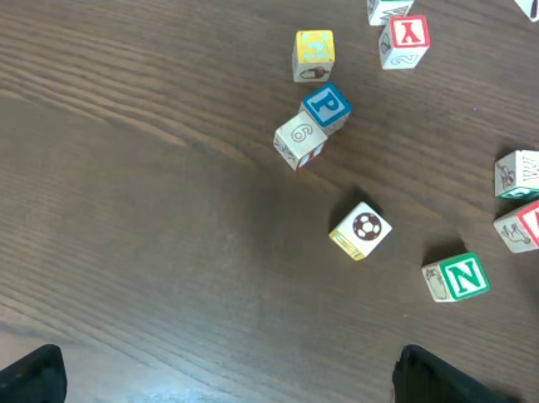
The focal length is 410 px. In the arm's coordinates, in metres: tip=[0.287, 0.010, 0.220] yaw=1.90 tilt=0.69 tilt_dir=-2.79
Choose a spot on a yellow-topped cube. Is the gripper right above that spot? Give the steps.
Yellow-topped cube: pixel (313, 49)
Spot straight below the gripper: (228, 336)
Offset right in the image ≈ 0.069 m
Offset up in the image ≈ 0.231 m
Image right, in the arm's axes = (cos(yaw), sin(yaw)) = (cos(1.90), sin(1.90)) = (-0.323, 0.946)
Image up, in the arm's axes = (-sin(yaw), cos(yaw)) = (-0.946, -0.323)
Move = offset right · image right + offset up · image up = 0.069 · (-0.323, 0.946) + 0.231 · (-0.946, -0.323) = (-0.241, -0.009) m
New position = tip + move = (0.287, 0.010) + (-0.241, -0.009) = (0.046, 0.001) m
Length of the move = √((-0.241)² + (-0.009)²) = 0.241 m
Lined up (within 0.02 m)? 0.241 ≥ 0.02, so no
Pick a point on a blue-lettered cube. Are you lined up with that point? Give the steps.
Blue-lettered cube: pixel (327, 105)
Spot straight below the gripper: (228, 336)
Offset right in the image ≈ 0.079 m
Offset up in the image ≈ 0.180 m
Image right, in the arm's axes = (cos(yaw), sin(yaw)) = (cos(1.90), sin(1.90)) = (-0.323, 0.946)
Image up, in the arm's axes = (-sin(yaw), cos(yaw)) = (-0.946, -0.323)
Move = offset right · image right + offset up · image up = 0.079 · (-0.323, 0.946) + 0.180 · (-0.946, -0.323) = (-0.196, 0.017) m
New position = tip + move = (0.287, 0.010) + (-0.196, 0.017) = (0.091, 0.027) m
Length of the move = √((-0.196)² + 0.017²) = 0.197 m
Lined up (within 0.02 m)? 0.197 ≥ 0.02, so no
